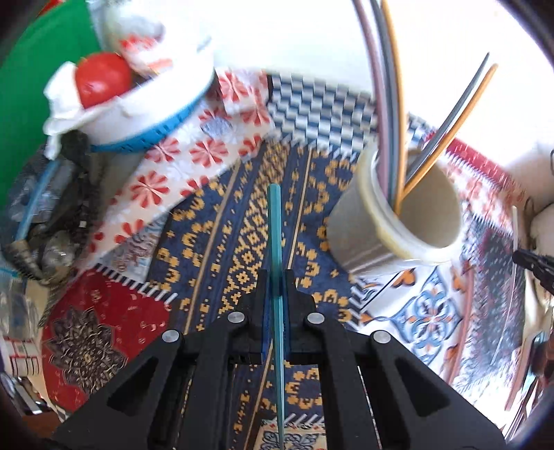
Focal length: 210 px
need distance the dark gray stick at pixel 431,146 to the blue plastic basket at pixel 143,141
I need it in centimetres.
27 centimeters
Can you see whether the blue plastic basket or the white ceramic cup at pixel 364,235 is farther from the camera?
the blue plastic basket
